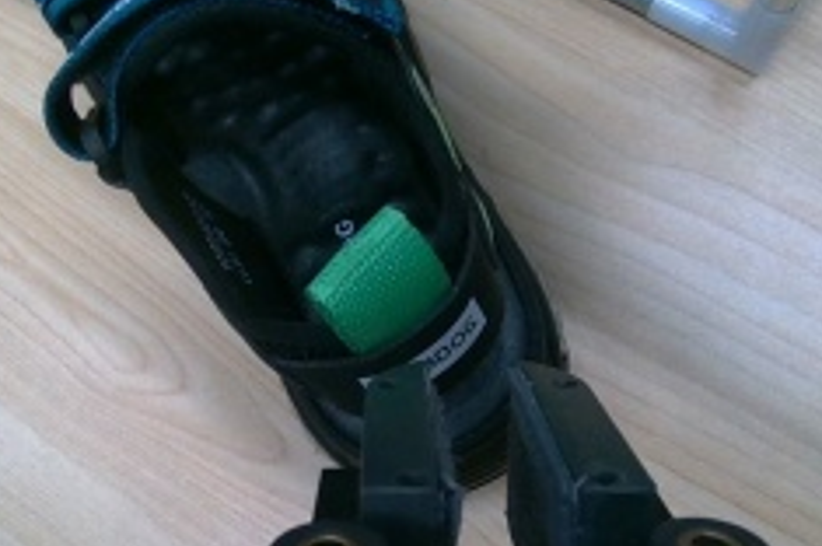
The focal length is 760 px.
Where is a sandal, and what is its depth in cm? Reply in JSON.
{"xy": [264, 120], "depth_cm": 20.5}
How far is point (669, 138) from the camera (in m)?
0.213
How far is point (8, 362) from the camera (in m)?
0.229
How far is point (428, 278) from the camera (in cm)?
12.2
